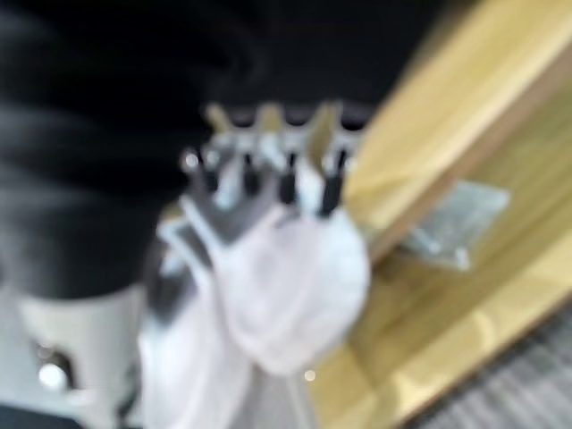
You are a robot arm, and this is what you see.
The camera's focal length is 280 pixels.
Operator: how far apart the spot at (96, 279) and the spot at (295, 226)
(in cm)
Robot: approximately 10.0 cm
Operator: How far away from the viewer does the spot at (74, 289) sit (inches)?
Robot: approximately 4.2 in
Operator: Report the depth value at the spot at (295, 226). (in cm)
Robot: approximately 16.3 cm
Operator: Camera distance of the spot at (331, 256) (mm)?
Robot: approximately 158 mm
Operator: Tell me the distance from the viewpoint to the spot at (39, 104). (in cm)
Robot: approximately 6.1 cm
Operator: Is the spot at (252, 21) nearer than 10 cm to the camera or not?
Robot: yes
